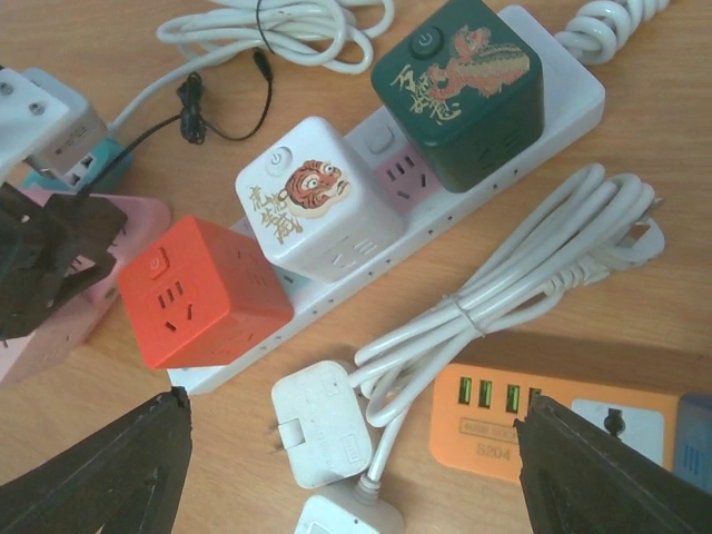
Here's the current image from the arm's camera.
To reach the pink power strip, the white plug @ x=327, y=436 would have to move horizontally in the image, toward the left.
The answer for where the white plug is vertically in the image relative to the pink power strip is down.
